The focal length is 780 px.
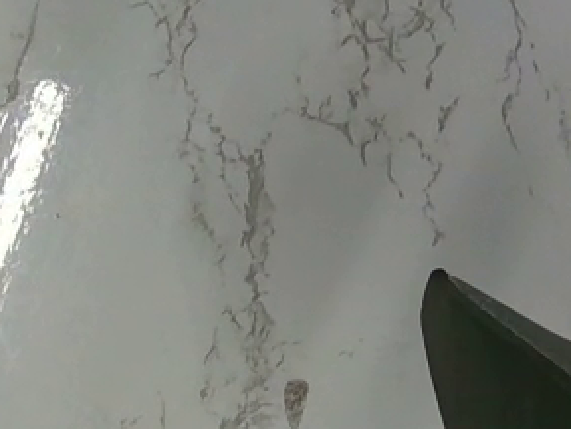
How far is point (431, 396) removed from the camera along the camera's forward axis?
22.7 cm

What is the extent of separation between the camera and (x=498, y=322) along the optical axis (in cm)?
11.9

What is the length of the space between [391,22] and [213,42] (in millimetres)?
49

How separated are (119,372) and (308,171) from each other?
8.2 centimetres

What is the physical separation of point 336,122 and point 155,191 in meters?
0.055

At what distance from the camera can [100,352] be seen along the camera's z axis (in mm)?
228

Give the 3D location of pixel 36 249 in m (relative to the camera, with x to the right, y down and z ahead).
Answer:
(-0.074, 0.010, 0.224)

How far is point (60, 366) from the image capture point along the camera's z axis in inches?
9.03

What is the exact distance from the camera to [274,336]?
22.6 centimetres

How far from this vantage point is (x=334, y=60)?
21.3 centimetres

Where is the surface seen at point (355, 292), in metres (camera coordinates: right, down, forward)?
(0.019, 0.022, 0.223)

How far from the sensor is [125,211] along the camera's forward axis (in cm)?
22.1

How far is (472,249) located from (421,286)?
0.017m

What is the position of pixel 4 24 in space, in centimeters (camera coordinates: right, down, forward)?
(-8.0, -5.4, 21.4)

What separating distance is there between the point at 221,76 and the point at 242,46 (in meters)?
0.010

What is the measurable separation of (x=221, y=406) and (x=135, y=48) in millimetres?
106

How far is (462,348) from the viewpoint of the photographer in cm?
13.3

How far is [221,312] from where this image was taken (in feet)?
0.738
